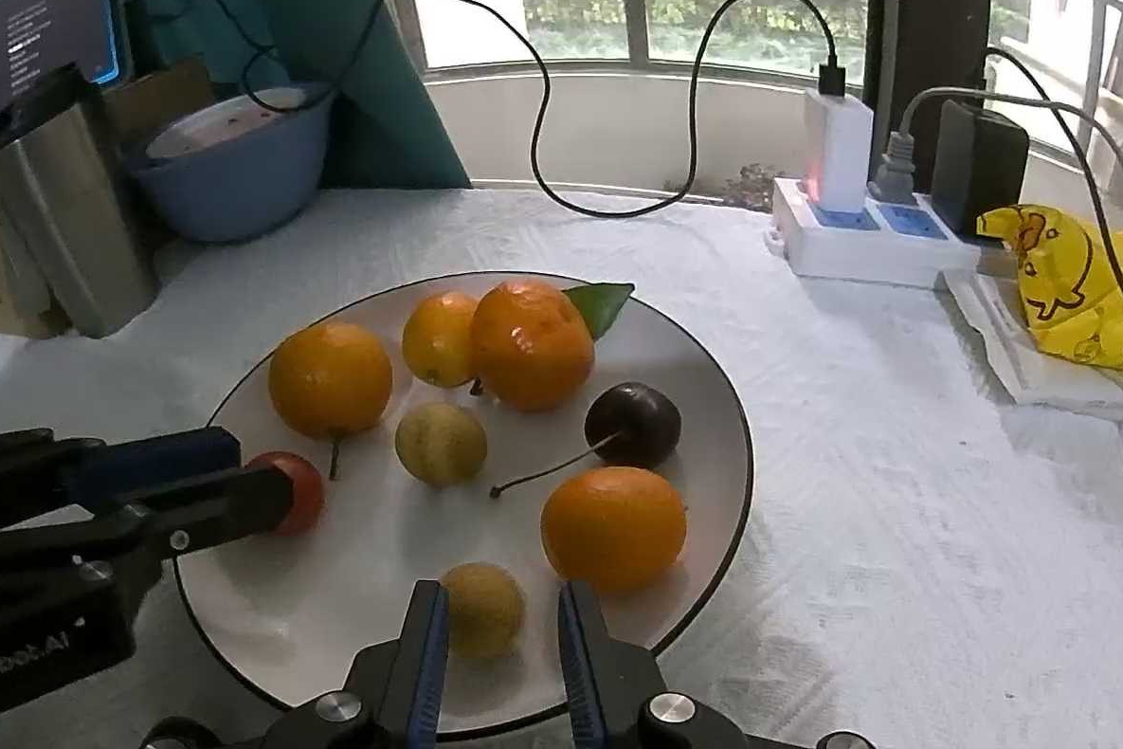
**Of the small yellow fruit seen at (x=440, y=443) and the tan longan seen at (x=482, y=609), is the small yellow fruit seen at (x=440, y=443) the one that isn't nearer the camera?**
Yes.

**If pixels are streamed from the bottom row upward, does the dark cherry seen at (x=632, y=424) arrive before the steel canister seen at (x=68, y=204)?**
Yes.

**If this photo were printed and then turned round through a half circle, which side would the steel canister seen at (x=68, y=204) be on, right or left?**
Right.

